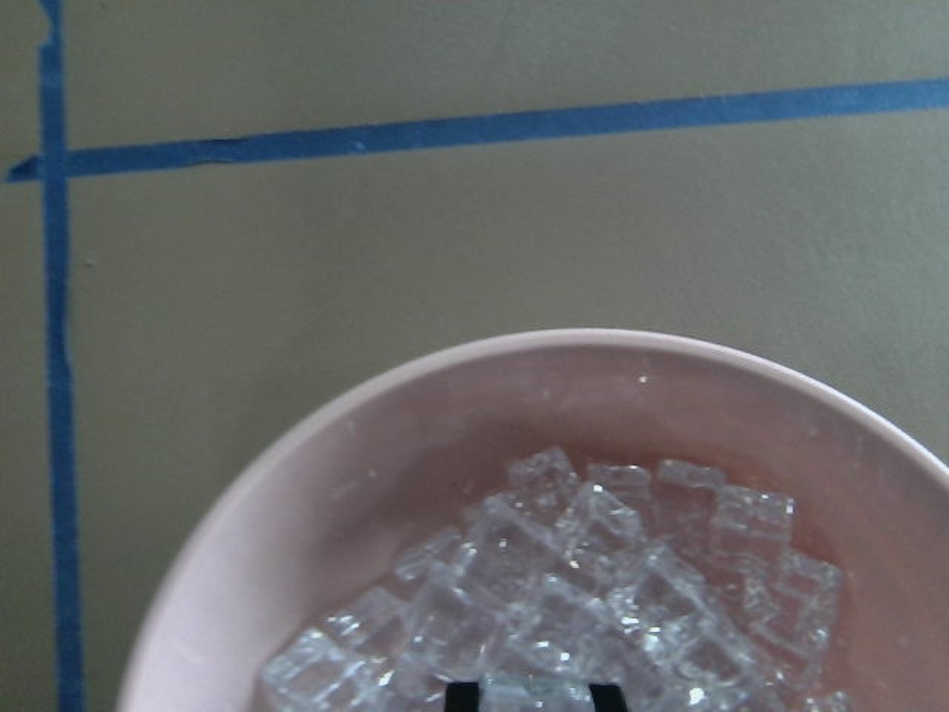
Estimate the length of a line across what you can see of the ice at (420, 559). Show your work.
Real span ≈ 2.3 cm
Endpoints: (397, 574), (460, 536)
Apparent span = √((460 − 397)² + (574 − 536)²) = 74 px
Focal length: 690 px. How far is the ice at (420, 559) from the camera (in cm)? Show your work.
Distance from the camera = focal length × real span / apparent span = 690 × 2.3 / 74 = 21.4 cm
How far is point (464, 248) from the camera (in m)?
0.242
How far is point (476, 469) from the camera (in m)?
0.206
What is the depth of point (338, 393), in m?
0.243
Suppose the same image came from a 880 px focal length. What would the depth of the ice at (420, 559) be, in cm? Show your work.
Distance from the camera = focal length × real span / apparent span = 880 × 2.3 / 74 = 27.4 cm
